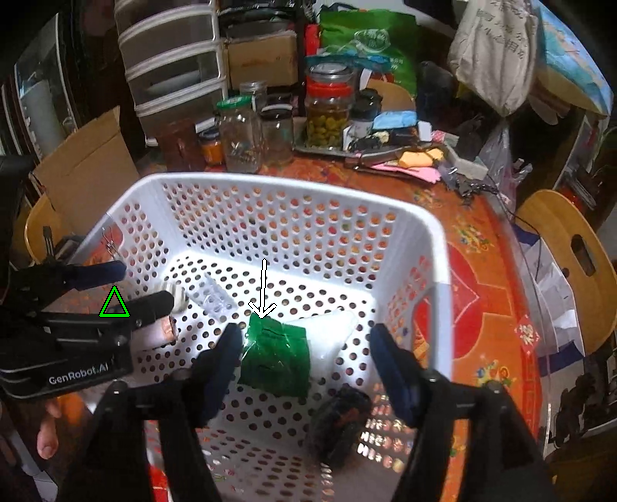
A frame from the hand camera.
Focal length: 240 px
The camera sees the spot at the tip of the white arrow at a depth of 20.6 centimetres.
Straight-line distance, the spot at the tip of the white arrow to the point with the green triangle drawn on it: 17.4 centimetres.
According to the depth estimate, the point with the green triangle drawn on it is 19.7 centimetres from the camera.
